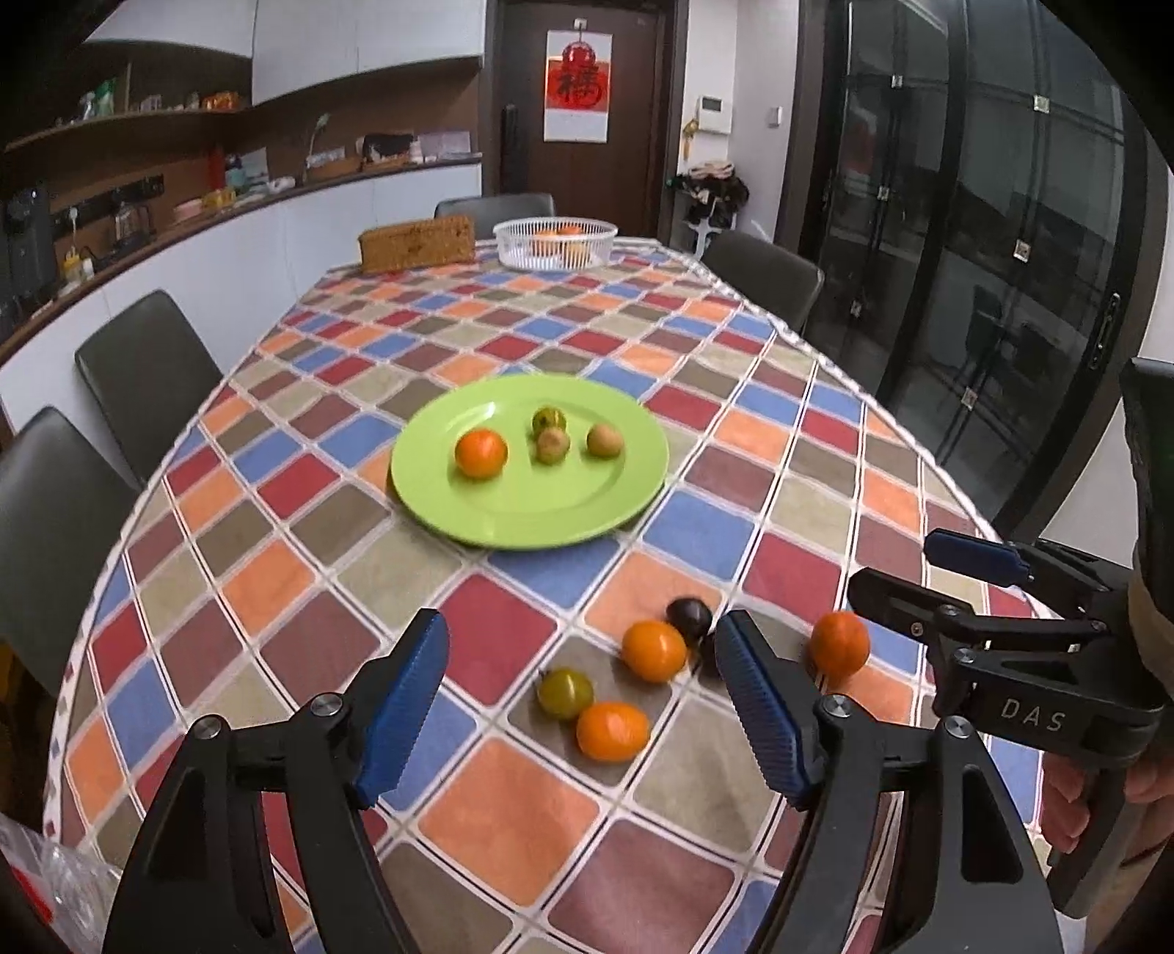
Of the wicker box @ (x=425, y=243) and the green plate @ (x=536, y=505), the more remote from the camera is the wicker box.
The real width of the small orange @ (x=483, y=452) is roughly 4 cm.
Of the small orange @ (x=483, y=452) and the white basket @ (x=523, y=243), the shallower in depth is the small orange.
